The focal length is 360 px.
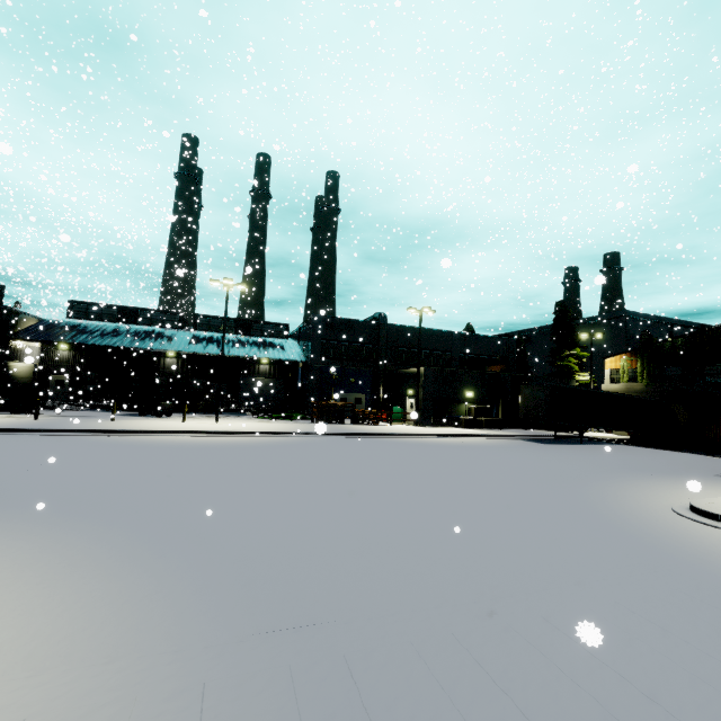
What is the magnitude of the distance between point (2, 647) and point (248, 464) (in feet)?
31.5

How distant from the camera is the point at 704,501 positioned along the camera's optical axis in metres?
10.3

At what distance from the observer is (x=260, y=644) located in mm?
4078

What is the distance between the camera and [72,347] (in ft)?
115

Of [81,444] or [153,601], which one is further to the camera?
[81,444]

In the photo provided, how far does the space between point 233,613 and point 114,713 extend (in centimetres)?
158

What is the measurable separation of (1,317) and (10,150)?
3387 centimetres

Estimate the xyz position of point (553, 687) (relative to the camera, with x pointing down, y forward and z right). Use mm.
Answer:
(3346, 3686, 1975)

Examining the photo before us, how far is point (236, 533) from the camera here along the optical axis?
7.12m

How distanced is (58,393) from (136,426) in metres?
21.1

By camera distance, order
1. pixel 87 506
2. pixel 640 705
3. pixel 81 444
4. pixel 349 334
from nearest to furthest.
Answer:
pixel 640 705 → pixel 87 506 → pixel 81 444 → pixel 349 334

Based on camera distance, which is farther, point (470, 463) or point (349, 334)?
point (349, 334)

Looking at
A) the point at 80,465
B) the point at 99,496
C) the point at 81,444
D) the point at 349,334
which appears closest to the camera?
the point at 99,496

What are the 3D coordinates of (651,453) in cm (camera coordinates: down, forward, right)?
(586, 2273, 1837)

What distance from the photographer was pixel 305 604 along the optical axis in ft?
16.0

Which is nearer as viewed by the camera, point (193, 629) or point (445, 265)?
point (193, 629)

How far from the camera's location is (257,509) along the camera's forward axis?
8.55 metres

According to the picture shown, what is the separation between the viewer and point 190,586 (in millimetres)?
5164

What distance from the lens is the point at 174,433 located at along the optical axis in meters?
19.8

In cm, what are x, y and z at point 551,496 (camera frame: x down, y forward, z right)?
(420, 1116, 591)

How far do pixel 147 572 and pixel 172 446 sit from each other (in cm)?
1205

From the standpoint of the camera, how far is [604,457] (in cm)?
1978

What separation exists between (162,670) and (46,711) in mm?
891
